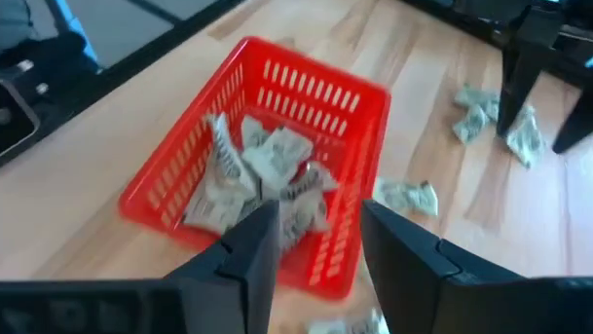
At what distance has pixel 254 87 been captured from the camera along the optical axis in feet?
0.810

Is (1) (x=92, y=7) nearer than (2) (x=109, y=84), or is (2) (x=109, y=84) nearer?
(2) (x=109, y=84)

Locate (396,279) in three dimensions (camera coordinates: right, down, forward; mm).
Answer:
(25, 29, 80)

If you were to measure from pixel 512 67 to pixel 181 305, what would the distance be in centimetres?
27.5

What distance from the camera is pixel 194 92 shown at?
260mm

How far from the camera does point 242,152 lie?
0.218 metres

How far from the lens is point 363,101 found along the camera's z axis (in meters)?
0.231

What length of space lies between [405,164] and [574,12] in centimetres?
14.4

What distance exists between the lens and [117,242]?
0.609 feet

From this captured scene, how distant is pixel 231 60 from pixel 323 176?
0.100 meters

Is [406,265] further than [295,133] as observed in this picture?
No

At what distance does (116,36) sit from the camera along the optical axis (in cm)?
142.9

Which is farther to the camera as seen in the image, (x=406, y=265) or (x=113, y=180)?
(x=113, y=180)

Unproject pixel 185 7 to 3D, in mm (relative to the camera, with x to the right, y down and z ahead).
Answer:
(-583, -840, 1648)

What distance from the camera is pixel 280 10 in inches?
13.79

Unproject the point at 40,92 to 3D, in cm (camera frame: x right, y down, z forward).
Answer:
(-16.7, -4.8, 20.5)

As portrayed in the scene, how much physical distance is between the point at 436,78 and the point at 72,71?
0.497m

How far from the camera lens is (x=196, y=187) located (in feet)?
0.683

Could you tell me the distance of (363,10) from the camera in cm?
38.9

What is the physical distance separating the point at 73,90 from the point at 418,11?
15.92 inches

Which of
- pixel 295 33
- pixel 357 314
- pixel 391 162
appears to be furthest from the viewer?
pixel 295 33

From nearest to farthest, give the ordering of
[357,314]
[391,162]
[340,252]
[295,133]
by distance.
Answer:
[340,252] < [357,314] < [295,133] < [391,162]

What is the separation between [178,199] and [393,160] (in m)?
0.171
